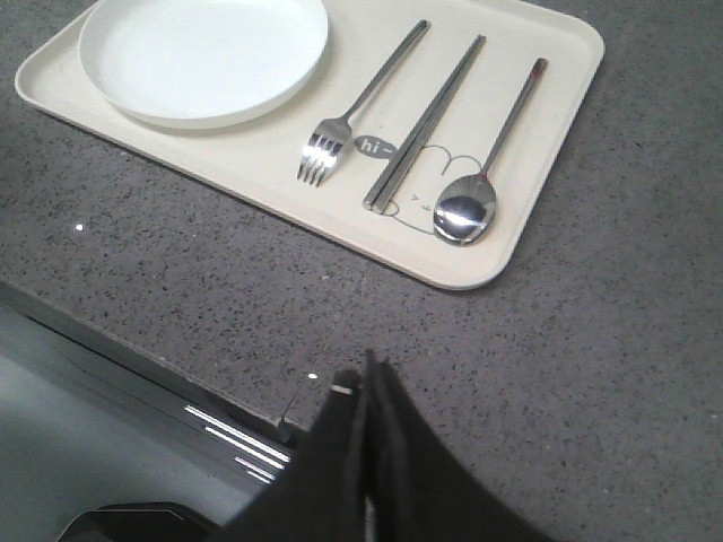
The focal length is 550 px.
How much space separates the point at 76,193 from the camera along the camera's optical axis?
365mm

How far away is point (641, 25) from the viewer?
0.453 metres

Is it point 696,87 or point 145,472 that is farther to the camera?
point 145,472

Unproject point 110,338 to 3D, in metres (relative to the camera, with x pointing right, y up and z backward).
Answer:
(-0.139, -0.045, -0.315)

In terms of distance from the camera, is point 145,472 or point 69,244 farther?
point 145,472

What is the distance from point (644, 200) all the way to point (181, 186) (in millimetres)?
301

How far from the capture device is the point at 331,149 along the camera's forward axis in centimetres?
37.0

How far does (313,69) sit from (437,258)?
6.76 inches

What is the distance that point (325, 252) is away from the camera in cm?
34.2

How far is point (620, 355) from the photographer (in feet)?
1.006

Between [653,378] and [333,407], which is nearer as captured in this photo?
[333,407]

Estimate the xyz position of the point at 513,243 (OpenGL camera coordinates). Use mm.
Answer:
(92, 9, -329)

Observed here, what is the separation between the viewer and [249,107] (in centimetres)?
37.9

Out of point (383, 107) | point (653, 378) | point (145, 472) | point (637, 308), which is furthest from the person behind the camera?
point (145, 472)

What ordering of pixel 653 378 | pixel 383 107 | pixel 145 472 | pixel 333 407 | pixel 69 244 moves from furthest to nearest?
1. pixel 145 472
2. pixel 383 107
3. pixel 69 244
4. pixel 653 378
5. pixel 333 407

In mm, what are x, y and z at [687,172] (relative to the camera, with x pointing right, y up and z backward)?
(219, 57, -373)

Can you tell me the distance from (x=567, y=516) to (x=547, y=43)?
1.121 ft

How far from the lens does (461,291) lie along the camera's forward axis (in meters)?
0.328

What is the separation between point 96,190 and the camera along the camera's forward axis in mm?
366

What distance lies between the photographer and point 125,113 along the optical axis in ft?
1.293

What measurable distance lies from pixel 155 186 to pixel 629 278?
0.302 metres

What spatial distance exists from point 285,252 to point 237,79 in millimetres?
154

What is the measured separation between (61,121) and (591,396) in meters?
0.388
